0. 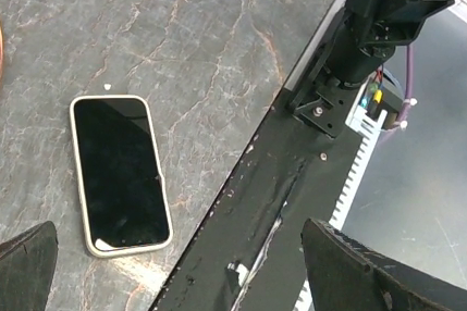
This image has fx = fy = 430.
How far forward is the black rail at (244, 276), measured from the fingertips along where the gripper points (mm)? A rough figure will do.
101
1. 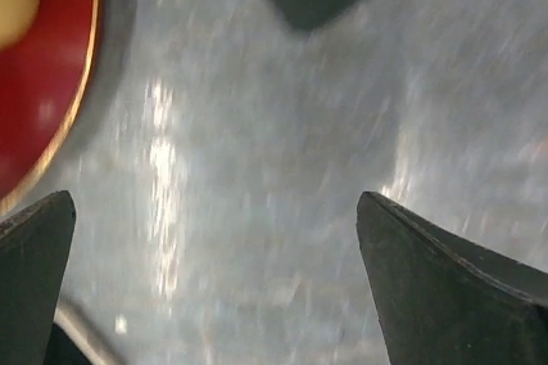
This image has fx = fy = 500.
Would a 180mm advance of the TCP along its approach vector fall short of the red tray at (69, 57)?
no
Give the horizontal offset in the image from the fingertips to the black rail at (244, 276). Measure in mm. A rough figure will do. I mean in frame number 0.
57 right
